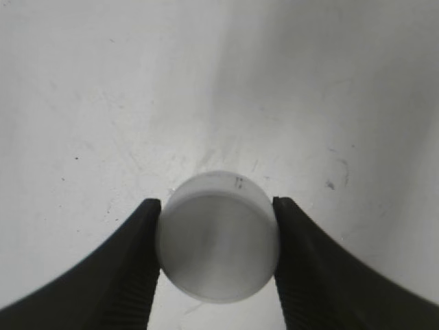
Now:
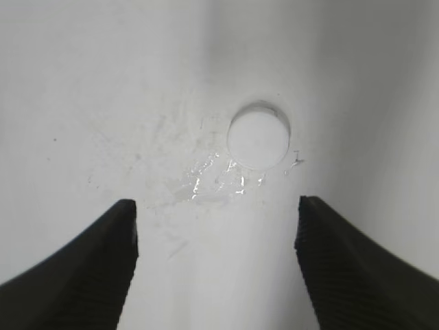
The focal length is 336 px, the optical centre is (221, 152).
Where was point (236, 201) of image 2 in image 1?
hidden
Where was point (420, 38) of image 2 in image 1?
out of view
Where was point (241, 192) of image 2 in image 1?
hidden
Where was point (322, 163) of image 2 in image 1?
[392, 235]
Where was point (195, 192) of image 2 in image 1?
hidden
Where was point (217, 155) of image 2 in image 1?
hidden
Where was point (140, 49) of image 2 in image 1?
[206, 73]
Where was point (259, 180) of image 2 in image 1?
hidden
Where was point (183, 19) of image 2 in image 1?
[264, 48]
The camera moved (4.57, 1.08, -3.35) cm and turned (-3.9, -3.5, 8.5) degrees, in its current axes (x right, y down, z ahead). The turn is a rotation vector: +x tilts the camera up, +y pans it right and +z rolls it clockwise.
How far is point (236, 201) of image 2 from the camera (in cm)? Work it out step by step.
In image 1: hidden, so can't triangulate
Depth by eye ≈ 23.7 cm
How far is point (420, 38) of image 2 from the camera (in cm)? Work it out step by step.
In image 1: out of view, so can't triangulate
Depth by eye ≈ 18.5 cm
